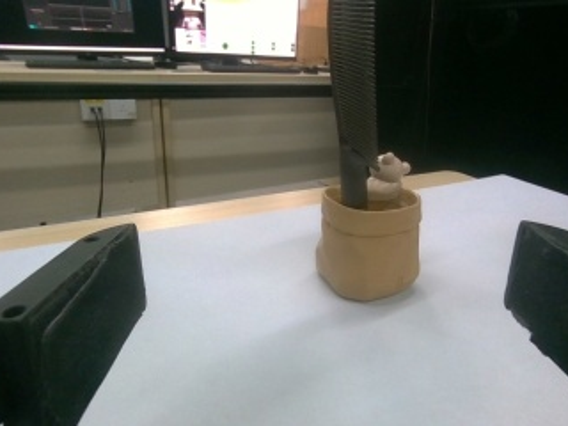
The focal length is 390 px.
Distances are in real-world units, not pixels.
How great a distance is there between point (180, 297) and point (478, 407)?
0.208 metres

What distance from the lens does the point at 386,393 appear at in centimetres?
21.9

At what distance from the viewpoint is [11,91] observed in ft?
3.578

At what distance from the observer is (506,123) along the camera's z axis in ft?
3.904

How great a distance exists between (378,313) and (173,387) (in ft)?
0.501

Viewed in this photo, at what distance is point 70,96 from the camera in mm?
1096

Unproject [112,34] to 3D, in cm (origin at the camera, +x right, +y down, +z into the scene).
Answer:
(-67.7, -70.5, 150.7)

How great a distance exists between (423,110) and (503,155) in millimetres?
348

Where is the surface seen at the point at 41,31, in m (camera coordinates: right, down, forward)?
(-0.898, -0.675, 1.412)

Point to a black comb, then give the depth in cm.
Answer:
(354, 87), 22.0 cm

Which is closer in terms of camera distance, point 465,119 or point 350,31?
point 350,31

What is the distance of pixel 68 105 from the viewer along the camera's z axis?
1.218 metres

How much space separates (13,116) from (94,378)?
4.540 feet

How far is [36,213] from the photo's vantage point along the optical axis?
1288 millimetres

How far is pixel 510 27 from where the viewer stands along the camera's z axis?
1149mm

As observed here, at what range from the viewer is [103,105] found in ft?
4.123

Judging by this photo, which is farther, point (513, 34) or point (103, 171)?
point (103, 171)

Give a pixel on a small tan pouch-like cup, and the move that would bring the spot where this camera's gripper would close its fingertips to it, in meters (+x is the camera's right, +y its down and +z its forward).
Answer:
(370, 242), offset (0.050, 0.014, 0.161)

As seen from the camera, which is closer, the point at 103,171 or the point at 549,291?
the point at 549,291
